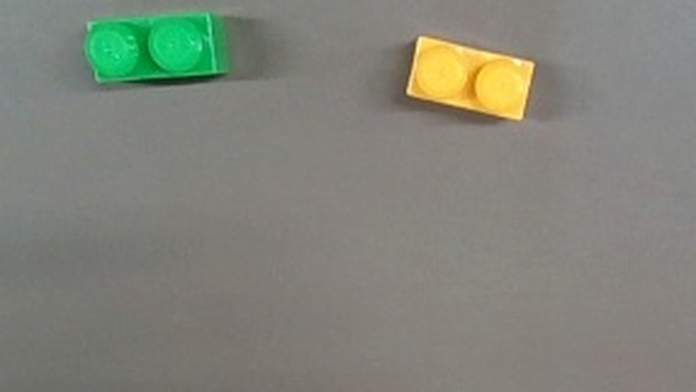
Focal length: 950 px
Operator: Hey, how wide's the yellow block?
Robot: It's about 32 mm across.
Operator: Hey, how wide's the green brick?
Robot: It's about 31 mm across.
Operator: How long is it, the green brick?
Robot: Approximately 68 mm.
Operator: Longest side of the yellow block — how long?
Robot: It's about 61 mm long.
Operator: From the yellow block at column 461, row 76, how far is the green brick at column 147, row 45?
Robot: Just about 159 mm.
